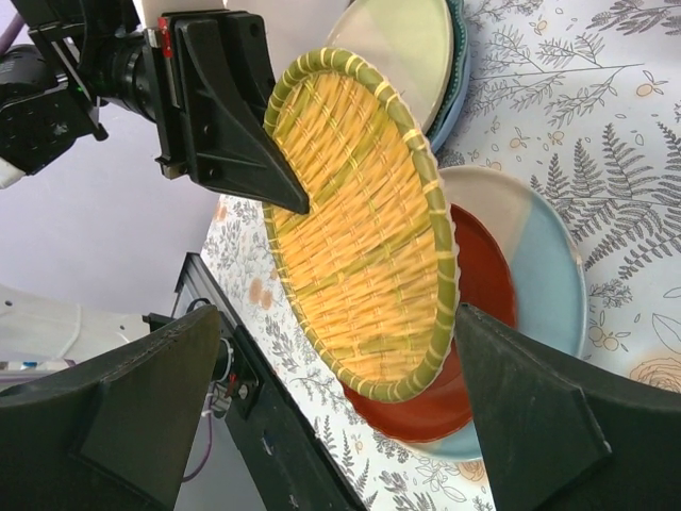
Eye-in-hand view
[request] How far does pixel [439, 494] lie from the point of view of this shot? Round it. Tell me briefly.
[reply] About 13 inches.
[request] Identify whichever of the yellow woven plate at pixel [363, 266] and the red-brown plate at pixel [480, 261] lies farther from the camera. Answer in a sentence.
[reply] The more distant is the red-brown plate.
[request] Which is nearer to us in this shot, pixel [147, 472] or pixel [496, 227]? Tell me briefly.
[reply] Pixel [147, 472].
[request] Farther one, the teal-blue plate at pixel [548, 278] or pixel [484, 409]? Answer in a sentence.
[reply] The teal-blue plate at pixel [548, 278] sits farther back.
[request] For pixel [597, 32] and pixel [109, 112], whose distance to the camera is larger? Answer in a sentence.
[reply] Pixel [109, 112], it's more distant.
